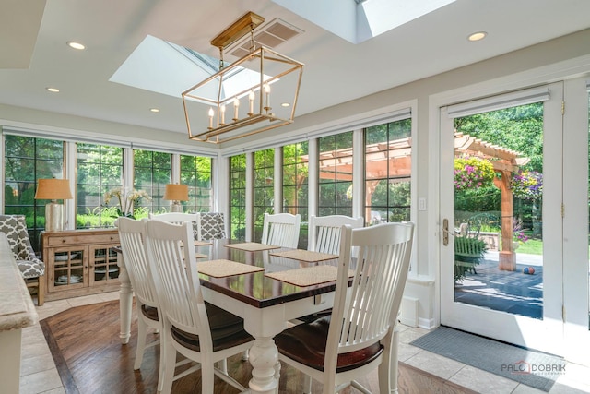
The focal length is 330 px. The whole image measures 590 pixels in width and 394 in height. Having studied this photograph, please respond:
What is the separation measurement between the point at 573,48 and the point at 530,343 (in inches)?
86.3

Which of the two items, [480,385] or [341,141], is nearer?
[480,385]

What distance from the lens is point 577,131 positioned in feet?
7.70

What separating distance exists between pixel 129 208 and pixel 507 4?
4.76 m

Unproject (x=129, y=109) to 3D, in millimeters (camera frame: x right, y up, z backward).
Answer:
(-2091, 1107, -4160)

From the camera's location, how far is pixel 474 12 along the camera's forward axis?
2.05 m

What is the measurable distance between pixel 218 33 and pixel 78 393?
7.99ft

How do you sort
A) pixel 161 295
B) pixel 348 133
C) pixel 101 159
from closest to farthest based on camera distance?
pixel 161 295, pixel 348 133, pixel 101 159

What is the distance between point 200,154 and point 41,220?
2.43 meters

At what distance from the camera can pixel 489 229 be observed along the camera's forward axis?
9.31ft

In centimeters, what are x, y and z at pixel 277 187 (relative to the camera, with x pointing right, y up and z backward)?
(-27, 14, -495)

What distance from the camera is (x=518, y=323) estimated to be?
2596mm

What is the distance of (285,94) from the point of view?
12.0 ft

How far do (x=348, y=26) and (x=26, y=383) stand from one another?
316cm

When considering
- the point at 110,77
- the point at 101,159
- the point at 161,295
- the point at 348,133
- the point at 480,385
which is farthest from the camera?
the point at 101,159

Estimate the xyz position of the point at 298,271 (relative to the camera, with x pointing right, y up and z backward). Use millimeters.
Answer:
(17, -395, -1741)

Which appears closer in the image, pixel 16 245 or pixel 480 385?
pixel 480 385

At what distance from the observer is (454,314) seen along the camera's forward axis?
2.98 metres

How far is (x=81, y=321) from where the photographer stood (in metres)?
3.16

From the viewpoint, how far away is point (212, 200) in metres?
5.95

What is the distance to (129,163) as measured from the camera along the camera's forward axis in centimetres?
497

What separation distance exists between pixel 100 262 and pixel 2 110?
2180 millimetres

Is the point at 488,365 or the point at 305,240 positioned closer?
the point at 488,365
